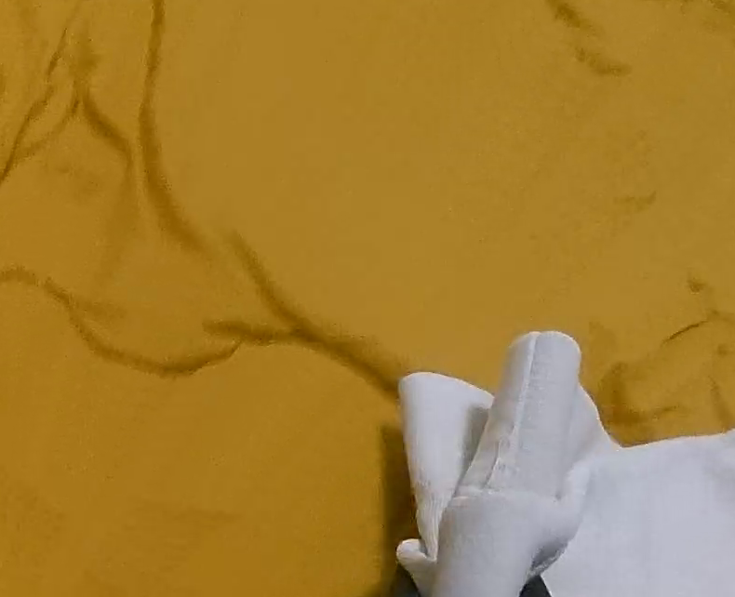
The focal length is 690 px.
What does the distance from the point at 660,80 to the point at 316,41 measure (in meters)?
0.319

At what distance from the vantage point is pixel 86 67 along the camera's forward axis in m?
0.262

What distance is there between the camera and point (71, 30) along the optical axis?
0.889ft

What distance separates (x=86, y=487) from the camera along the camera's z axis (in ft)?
0.516

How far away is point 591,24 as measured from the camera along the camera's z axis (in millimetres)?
530

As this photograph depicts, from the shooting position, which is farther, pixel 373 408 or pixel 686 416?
pixel 686 416

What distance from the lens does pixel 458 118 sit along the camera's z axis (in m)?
0.349

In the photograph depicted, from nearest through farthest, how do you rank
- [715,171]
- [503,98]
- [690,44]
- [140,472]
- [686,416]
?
[140,472]
[686,416]
[503,98]
[715,171]
[690,44]

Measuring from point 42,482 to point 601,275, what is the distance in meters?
0.258

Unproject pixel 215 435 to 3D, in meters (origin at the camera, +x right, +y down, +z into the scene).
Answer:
(-0.042, 0.036, 0.182)

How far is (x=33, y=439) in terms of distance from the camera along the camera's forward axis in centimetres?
16.0

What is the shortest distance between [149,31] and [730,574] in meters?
0.324

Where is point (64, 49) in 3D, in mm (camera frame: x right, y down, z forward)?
(-131, -109, 262)

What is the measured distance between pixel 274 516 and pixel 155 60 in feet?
0.677

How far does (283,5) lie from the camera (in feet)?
1.154

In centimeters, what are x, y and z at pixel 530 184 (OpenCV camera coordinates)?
(8.0, -5.9, 33.9)

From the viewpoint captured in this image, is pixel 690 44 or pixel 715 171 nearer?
pixel 715 171

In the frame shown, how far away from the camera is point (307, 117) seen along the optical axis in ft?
0.977

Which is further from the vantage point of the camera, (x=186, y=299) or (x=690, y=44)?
(x=690, y=44)

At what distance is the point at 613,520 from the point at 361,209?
0.152 meters

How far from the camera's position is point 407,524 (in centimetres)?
18.7

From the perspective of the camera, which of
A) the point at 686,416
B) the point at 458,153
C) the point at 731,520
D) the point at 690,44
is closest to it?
the point at 731,520
